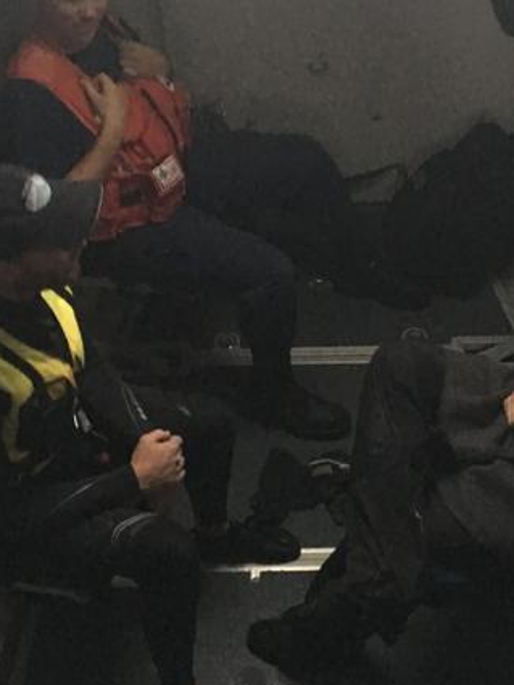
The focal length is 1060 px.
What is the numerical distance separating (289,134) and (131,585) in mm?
1443

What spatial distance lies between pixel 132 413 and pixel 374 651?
733 mm

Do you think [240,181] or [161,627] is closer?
[161,627]

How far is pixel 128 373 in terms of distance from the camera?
281 cm

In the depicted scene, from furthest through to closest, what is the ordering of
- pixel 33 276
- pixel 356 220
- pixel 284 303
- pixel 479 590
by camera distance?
1. pixel 356 220
2. pixel 284 303
3. pixel 479 590
4. pixel 33 276

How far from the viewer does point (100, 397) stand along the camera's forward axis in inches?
81.1

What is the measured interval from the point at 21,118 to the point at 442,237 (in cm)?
125

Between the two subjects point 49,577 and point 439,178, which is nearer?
point 49,577

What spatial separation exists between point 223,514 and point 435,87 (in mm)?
1529

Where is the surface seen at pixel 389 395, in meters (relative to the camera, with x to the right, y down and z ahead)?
(0.27, 0.11, 2.17)

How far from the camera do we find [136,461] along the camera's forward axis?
74.8 inches

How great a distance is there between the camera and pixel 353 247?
310cm

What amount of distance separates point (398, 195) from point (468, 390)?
1129 mm

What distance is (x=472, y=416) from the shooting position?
6.91 ft

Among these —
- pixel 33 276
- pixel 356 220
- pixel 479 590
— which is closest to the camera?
pixel 33 276

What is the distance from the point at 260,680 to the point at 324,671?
0.14 m

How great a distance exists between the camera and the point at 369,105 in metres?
3.22

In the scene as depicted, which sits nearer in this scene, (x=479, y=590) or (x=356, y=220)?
(x=479, y=590)

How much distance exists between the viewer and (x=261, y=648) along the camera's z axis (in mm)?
2171

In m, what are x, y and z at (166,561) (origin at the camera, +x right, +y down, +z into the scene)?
(-0.16, 0.39, 1.87)

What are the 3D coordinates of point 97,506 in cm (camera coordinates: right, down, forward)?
(-28, 29, 186)

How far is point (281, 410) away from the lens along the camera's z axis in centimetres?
273

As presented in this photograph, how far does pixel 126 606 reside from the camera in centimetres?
234
